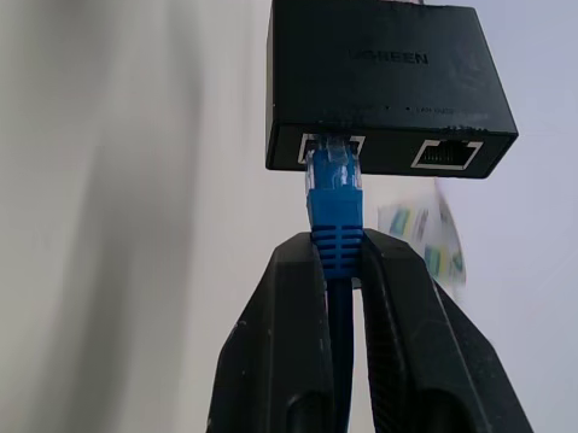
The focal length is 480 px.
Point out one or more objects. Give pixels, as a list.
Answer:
- blue Ethernet cable (333,198)

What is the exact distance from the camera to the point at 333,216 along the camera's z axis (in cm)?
9.6

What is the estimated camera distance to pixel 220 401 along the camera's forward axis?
0.205 ft

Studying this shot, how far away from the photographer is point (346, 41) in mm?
114

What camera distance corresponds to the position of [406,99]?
0.11 metres

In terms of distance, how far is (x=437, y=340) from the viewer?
6.5 centimetres

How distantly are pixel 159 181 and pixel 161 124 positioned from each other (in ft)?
0.10

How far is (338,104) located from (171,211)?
0.418 feet

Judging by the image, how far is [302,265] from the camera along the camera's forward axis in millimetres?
78

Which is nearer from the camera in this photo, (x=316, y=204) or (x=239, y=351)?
(x=239, y=351)

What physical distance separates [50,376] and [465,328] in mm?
120

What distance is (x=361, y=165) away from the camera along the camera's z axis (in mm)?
112

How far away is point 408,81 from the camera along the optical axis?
110 mm

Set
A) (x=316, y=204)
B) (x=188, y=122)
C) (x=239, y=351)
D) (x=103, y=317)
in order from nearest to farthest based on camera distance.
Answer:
(x=239, y=351) → (x=316, y=204) → (x=103, y=317) → (x=188, y=122)

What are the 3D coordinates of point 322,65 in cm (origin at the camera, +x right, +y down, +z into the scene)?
(0.8, -3.5, 10.9)

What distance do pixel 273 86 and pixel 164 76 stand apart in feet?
0.47

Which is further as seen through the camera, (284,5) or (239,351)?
(284,5)

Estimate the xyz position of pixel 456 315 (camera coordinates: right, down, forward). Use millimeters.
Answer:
(26, 15, 74)
